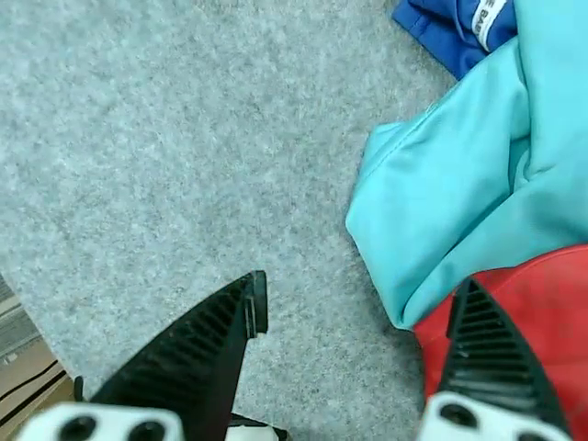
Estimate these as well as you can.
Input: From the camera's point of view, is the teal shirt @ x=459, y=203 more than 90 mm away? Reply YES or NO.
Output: YES.
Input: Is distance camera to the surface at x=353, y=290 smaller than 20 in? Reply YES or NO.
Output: YES.
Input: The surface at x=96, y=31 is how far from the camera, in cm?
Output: 22.0
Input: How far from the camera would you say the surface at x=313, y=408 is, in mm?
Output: 242
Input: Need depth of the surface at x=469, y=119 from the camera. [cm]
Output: 19.5
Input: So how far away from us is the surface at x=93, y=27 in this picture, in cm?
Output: 22.0
